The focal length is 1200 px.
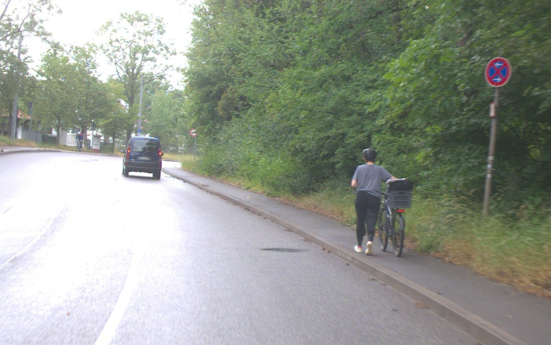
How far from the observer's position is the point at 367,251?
1835 cm

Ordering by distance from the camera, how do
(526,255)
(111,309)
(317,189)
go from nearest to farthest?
1. (111,309)
2. (526,255)
3. (317,189)

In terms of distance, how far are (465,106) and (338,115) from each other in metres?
9.02

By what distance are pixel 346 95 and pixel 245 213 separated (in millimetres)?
3737

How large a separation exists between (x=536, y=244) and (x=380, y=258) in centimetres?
315

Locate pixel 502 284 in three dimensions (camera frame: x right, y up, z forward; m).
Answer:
(2.62, -1.29, 13.84)

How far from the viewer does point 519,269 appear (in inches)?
567

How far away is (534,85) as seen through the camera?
1777cm

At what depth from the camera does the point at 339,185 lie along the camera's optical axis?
109ft

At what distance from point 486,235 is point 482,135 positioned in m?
3.15

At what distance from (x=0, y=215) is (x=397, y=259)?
36.9 feet

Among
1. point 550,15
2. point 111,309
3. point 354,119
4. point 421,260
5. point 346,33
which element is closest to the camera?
point 111,309

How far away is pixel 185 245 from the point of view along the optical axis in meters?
20.1

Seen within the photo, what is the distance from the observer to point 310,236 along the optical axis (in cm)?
2232

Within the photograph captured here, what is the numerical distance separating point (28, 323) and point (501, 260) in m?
6.33

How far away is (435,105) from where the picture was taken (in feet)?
57.2

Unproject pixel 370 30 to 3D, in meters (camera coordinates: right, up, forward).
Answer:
(2.59, 3.83, 32.66)

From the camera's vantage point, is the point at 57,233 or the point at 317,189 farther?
the point at 317,189

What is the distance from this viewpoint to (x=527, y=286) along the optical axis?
1378 cm

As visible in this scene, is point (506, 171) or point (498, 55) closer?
point (498, 55)

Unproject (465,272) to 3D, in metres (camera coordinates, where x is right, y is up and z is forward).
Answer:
(2.40, -1.25, 15.12)

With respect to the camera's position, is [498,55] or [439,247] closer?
[498,55]

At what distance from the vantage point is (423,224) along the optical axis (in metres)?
20.5
